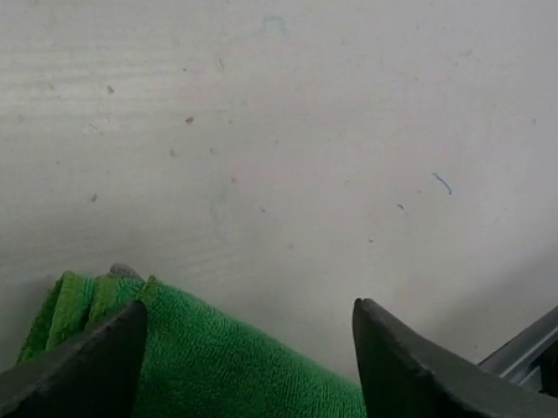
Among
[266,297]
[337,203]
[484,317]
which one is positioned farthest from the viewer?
[484,317]

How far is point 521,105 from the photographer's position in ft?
1.216

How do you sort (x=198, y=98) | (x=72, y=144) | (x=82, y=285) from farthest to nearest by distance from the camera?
(x=198, y=98) > (x=72, y=144) > (x=82, y=285)

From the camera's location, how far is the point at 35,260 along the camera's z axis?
0.160 m

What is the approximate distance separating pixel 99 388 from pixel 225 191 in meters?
0.109

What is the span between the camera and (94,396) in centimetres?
10.8

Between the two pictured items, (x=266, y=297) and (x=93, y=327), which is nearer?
(x=93, y=327)

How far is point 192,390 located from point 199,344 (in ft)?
0.047

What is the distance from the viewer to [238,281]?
211 mm

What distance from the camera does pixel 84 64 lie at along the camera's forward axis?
0.169 meters

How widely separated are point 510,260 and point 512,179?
61 mm

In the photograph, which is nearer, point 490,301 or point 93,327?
point 93,327

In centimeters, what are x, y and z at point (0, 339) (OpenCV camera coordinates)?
(-9.0, 4.2, 15.3)

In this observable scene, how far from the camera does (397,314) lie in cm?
28.1

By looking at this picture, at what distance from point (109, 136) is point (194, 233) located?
5.0cm

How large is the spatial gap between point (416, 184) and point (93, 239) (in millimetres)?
191

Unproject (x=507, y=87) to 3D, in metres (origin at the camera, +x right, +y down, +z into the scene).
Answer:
(0.168, -0.089, 0.356)

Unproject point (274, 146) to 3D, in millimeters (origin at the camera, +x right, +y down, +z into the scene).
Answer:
(-2, -28, 222)

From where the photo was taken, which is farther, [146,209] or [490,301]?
[490,301]

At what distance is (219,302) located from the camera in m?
0.205

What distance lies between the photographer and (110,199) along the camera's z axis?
0.576 ft

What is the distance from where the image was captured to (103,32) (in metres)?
0.173

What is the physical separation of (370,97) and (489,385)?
0.202m
